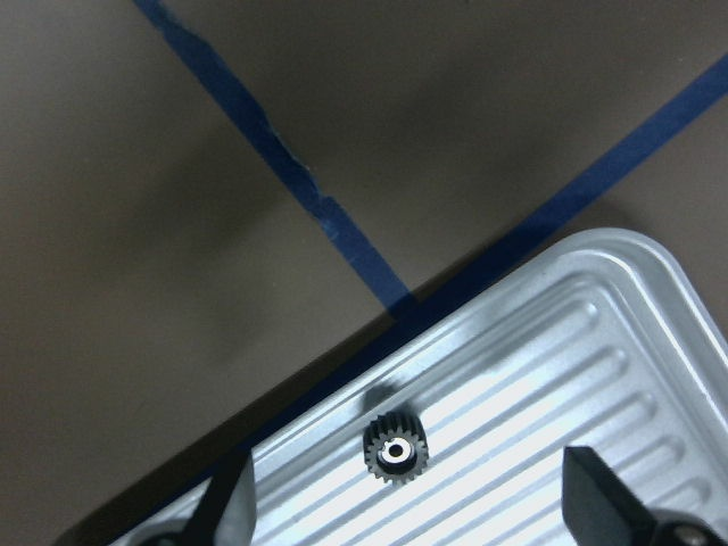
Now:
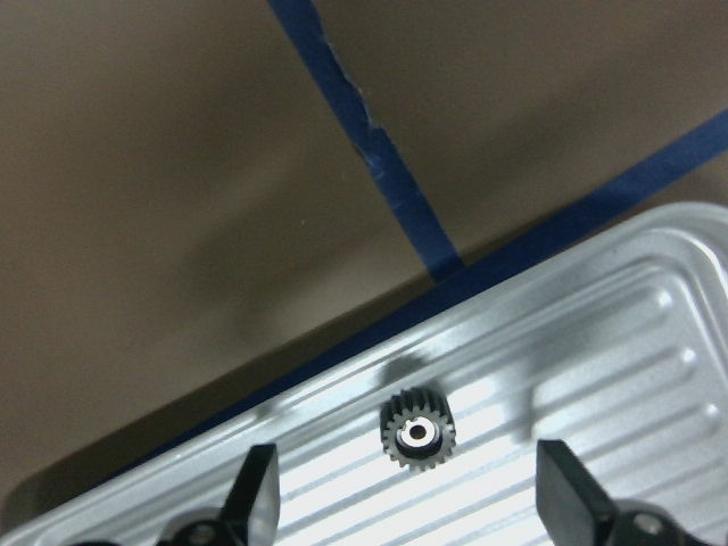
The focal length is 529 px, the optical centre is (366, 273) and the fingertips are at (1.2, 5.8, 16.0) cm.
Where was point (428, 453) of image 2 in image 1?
[406, 467]
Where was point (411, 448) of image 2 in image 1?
[392, 464]
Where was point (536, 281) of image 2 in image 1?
[482, 306]
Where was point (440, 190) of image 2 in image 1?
[388, 242]
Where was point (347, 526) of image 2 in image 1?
[348, 538]
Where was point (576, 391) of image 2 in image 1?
[528, 397]
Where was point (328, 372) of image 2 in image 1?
[316, 407]
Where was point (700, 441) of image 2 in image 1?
[642, 426]
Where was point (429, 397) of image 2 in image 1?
[402, 419]
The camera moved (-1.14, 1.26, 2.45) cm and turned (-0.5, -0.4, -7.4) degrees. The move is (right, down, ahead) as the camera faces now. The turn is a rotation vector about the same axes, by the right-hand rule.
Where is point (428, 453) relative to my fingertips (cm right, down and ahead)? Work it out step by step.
Match in image 1: (406, 467)
Lens distortion: small
With the camera's turn undone = (406, 467) rotated by (0.5, 0.4, 7.4) degrees = (385, 466)
Shift in x = 385 - 428 = -43 px
Pixels from centre = 385 - 366 = 19 px
Depth = (focal length * move right - pixels from centre * move ahead) / shift = (529 * (-1.14) - 19 * 2.45) / (-43) = (-603.06 - 46.55) / (-43) = -649.61 / (-43) = 15.1 cm
Right of the camera = (x - centre x) * depth / focal length = (428 - 366) * 15.1 / 529 = 1.8 cm
Down from the camera = (y - centre y) * depth / focal length = (453 - 273) * 15.1 / 529 = 5.1 cm
From the fingertips = (right, down, depth) - fingertips = (1.8, 5.1, 15.1) - (1.2, 5.8, 16.0) = (0.6, -0.7, -0.9) cm
Would closing now pinch that exact spot? yes
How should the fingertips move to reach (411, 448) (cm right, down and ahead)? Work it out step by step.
Match in image 1: (392, 464)
Lens distortion: small
With the camera's turn undone = (392, 464) rotated by (0.5, 0.4, 7.4) degrees = (371, 461)
Shift in x = 371 - 411 = -40 px
Pixels from centre = 371 - 366 = 5 px
Depth = (focal length * move right - pixels from centre * move ahead) / shift = (529 * (-1.14) - 5 * 2.45) / (-40) = (-603.06 - 12.25) / (-40) = -615.31 / (-40) = 15.4 cm
Right of the camera = (x - centre x) * depth / focal length = (411 - 366) * 15.4 / 529 = 1.3 cm
Down from the camera = (y - centre y) * depth / focal length = (448 - 273) * 15.4 / 529 = 5.1 cm
From the fingertips = (right, down, depth) - fingertips = (1.3, 5.1, 15.4) - (1.2, 5.8, 16.0) = (0.1, -0.7, -0.6) cm
Would closing now pinch that exact spot? yes
